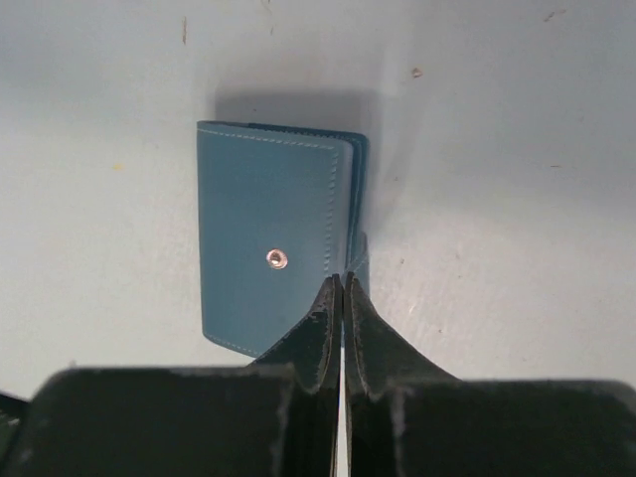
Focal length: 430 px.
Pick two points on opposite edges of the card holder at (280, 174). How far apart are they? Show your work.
Physical span ≈ 7.7 cm
Opposite edges: (200, 238), (366, 240)
Apparent span = √((366 - 200)² + (240 - 238)²) = 166 px
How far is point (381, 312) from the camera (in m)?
0.22
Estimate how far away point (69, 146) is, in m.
0.21
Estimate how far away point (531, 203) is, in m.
0.20
